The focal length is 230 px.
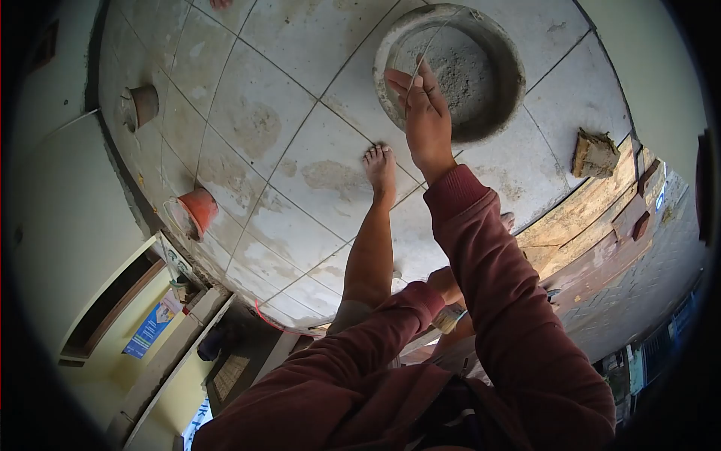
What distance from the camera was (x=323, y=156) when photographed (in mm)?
718

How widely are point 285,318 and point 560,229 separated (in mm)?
1991

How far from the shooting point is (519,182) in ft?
1.969

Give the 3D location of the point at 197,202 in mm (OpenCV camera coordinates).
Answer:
(-792, 64, 912)

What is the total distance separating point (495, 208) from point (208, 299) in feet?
6.876

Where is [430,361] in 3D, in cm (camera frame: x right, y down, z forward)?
(15.6, 38.3, 39.2)

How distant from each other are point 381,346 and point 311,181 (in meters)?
0.599

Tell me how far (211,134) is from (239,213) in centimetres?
40.1

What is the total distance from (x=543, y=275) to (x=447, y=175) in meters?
1.058

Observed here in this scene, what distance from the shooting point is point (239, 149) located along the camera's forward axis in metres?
0.799

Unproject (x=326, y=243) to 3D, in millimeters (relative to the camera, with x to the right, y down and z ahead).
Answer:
(-143, 228, 945)

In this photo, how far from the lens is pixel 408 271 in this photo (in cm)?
93.7

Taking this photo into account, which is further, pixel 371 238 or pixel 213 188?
pixel 213 188

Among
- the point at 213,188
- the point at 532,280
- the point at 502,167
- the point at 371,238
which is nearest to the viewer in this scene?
the point at 532,280

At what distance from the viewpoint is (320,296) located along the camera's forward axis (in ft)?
3.997

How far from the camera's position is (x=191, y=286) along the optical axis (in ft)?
5.747

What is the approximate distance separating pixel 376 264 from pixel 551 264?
90.6 cm

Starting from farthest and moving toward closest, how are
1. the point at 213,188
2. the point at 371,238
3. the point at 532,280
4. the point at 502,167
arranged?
the point at 213,188
the point at 502,167
the point at 371,238
the point at 532,280

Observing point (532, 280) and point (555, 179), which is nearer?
point (532, 280)

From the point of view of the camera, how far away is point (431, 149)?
231 millimetres

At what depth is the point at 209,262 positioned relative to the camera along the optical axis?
1452mm

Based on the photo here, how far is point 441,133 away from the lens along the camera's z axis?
9.02 inches
